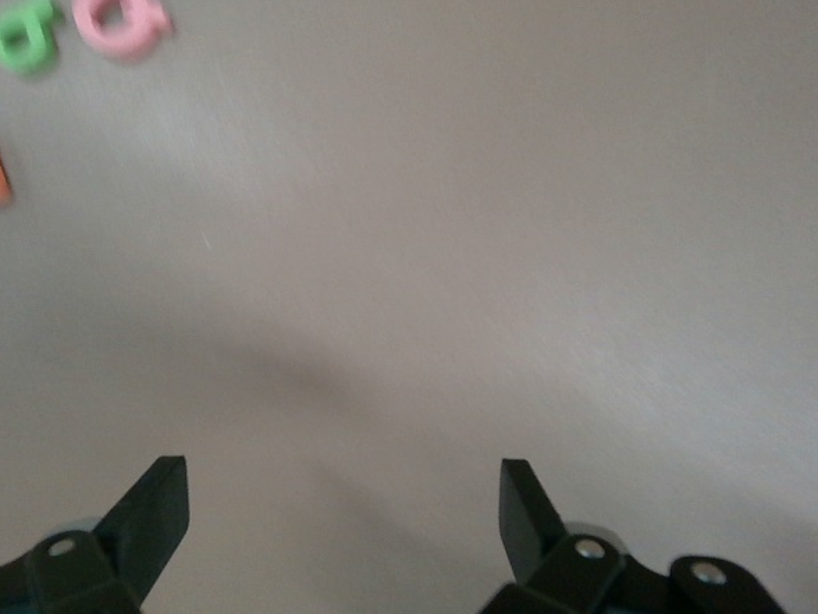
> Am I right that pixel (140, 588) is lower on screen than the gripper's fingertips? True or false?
true
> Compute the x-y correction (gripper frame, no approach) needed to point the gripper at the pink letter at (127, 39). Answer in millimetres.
97 millimetres to the left; 161 millimetres up
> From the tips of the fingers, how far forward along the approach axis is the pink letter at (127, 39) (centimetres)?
approximately 8.0 centimetres
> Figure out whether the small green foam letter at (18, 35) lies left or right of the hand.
left
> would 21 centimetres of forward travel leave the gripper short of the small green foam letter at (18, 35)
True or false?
false
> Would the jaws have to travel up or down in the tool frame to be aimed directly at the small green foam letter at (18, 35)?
up
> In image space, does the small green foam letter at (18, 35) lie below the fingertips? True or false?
false
